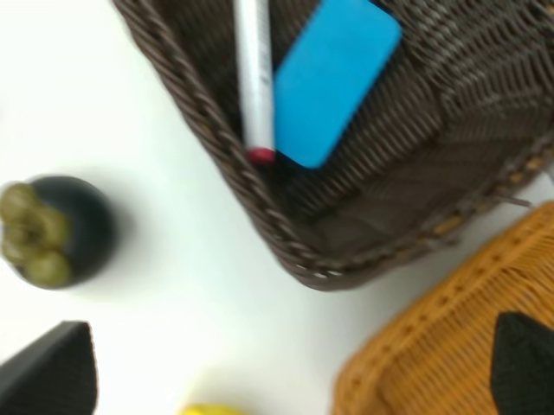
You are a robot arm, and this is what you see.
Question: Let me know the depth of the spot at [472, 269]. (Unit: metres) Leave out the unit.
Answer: 0.299

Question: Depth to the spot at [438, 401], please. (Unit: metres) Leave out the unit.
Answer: 0.317

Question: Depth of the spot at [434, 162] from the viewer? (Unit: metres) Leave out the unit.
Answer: 0.313

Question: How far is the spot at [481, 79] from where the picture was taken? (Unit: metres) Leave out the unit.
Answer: 0.326

